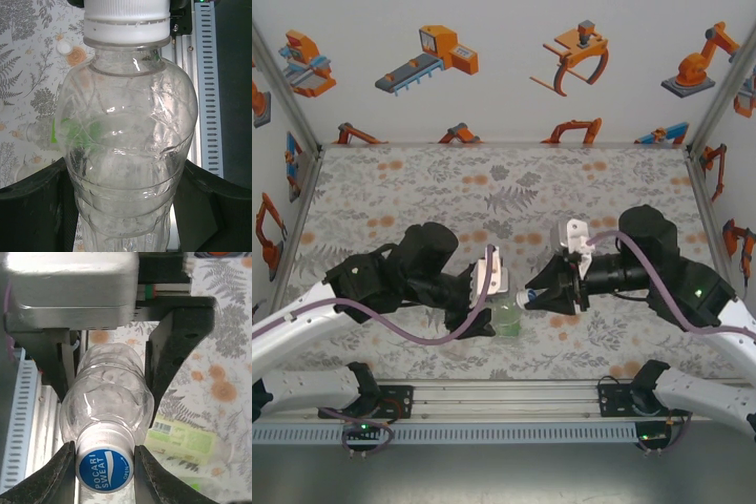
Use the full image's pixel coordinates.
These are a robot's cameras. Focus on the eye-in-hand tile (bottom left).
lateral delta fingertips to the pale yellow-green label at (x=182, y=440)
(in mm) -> Roughly 108 mm to the right.
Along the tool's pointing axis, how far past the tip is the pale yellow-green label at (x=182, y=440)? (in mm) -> 168 mm or so.
